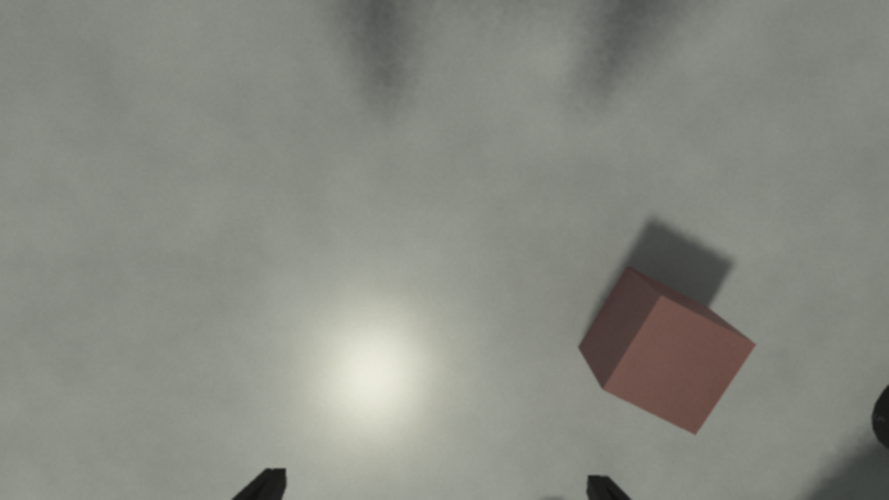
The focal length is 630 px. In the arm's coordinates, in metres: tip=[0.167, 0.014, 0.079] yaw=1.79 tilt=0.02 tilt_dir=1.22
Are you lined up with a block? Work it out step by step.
Block: at (663, 350)
Going straight down, the gripper lands at: (435, 289)
Offset right in the picture ≈ 0.080 m
Offset up in the picture ≈ -0.009 m
Picture right, in the arm's axes = (cos(yaw), sin(yaw)) = (cos(1.79), sin(1.79)) = (-0.217, 0.976)
Picture up, in the arm's axes = (-sin(yaw), cos(yaw)) = (-0.976, -0.217)
Move = offset right × picture right + offset up × picture up = 0.080 × (-0.217, 0.976) + (-0.009) × (-0.976, -0.217) = (-0.009, 0.080) m
Target = tip + move = (0.167, 0.014) + (-0.009, 0.080) = (0.158, 0.094) m
Distance to move = √((-0.009)² + 0.080²) = 0.081 m
Lined up (within 0.02 m)? 0.081 ≥ 0.02, so no
